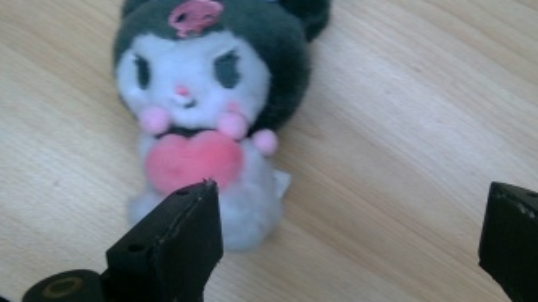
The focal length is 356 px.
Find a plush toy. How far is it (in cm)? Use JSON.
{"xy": [209, 98], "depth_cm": 11.9}
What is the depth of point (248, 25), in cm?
11.8
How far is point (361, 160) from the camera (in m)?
0.173
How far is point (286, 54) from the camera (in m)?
0.124
